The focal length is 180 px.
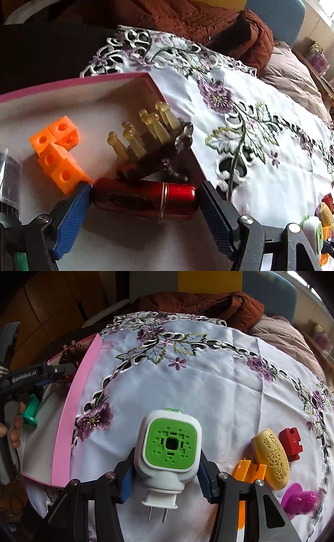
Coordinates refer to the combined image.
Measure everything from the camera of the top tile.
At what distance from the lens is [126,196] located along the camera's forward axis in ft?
0.34

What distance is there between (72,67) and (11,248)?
215 mm

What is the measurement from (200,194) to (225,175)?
0.09m

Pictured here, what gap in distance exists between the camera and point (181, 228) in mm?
132

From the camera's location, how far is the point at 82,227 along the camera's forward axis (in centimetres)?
10.9

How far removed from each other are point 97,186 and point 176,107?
0.428 ft

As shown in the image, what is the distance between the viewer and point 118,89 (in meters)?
0.17

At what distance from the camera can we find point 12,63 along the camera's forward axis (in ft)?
0.56

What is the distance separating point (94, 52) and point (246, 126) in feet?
0.78

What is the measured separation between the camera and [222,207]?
0.280 ft

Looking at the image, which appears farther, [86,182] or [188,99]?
[188,99]

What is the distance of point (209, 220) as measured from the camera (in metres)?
0.09

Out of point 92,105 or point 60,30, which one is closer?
point 92,105

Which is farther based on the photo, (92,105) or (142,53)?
(142,53)

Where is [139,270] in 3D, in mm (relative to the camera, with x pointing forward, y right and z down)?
(105, -17, 101)

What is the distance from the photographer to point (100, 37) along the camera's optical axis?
9.78 inches

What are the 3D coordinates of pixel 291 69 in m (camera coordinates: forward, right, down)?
(0.510, 0.470, -0.237)
